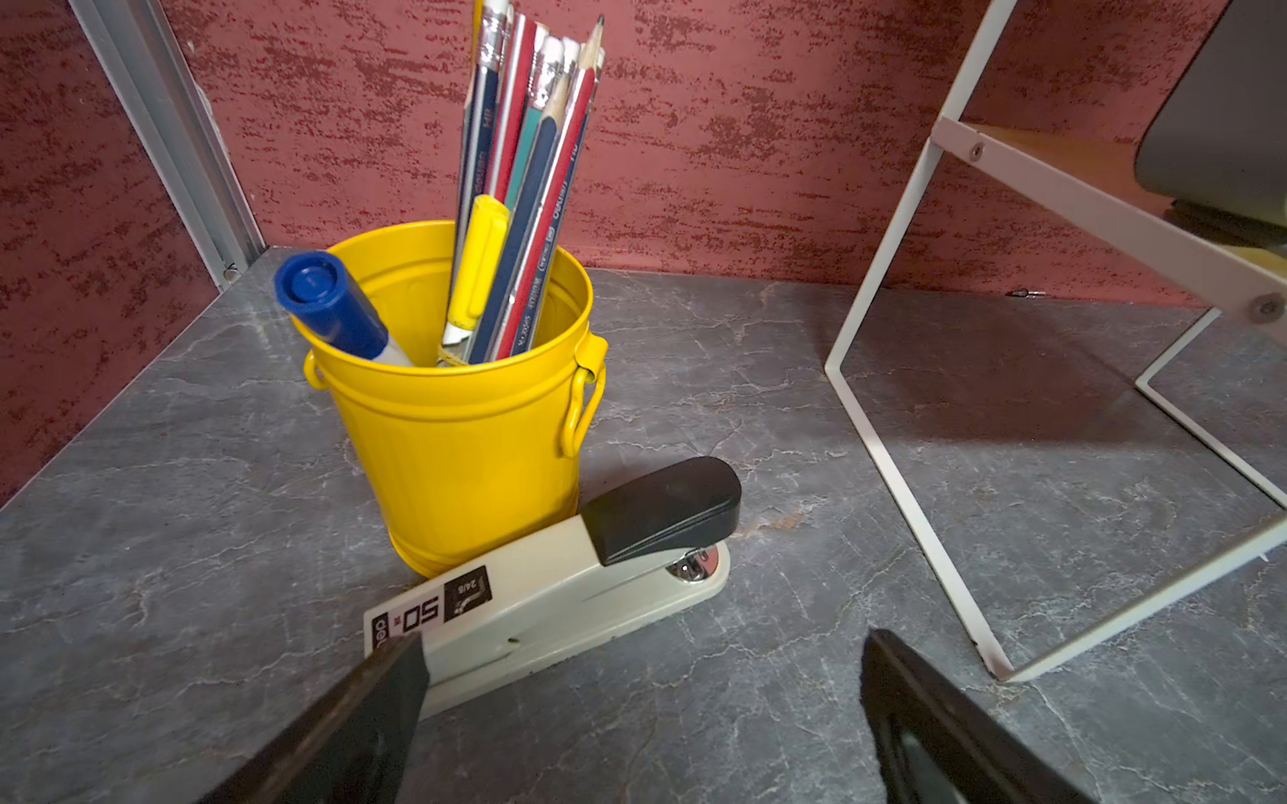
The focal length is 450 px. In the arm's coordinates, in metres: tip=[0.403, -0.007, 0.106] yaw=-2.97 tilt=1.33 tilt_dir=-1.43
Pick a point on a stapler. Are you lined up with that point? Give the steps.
Stapler: pixel (627, 562)
Where the gripper would land if it went straight down: (604, 776)
Error right in the image ~ 0.002 m
Error up in the image ~ 0.049 m
Image right, in the arm's axes = (cos(yaw), sin(yaw)) = (cos(-2.97), sin(-2.97)) = (-0.985, -0.171)
Image up, in the arm's axes = (-sin(yaw), cos(yaw)) = (0.171, -0.985)
Move = error right * image right + error up * image up = 0.002 * (-0.985, -0.171) + 0.049 * (0.171, -0.985) = (0.006, -0.049) m
Goal = tip + move = (0.403, -0.007) + (0.006, -0.049) = (0.409, -0.056) m
Distance to move = sqrt(0.006**2 + (-0.049)**2) = 0.049 m
Lined up (within 0.02 m)? 0.049 >= 0.02, so no
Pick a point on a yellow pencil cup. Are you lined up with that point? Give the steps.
Yellow pencil cup: pixel (466, 439)
Where the gripper would land if it went straight down: (604, 776)
Error right in the image ~ -0.053 m
Error up in the image ~ 0.062 m
Image right, in the arm's axes = (cos(yaw), sin(yaw)) = (cos(-2.97), sin(-2.97)) = (-0.985, -0.171)
Image up, in the arm's axes = (-sin(yaw), cos(yaw)) = (0.171, -0.985)
Move = error right * image right + error up * image up = -0.053 * (-0.985, -0.171) + 0.062 * (0.171, -0.985) = (0.063, -0.052) m
Goal = tip + move = (0.403, -0.007) + (0.063, -0.052) = (0.466, -0.059) m
Distance to move = sqrt(0.063**2 + (-0.052)**2) = 0.082 m
Lined up (within 0.02 m)? 0.082 >= 0.02, so no
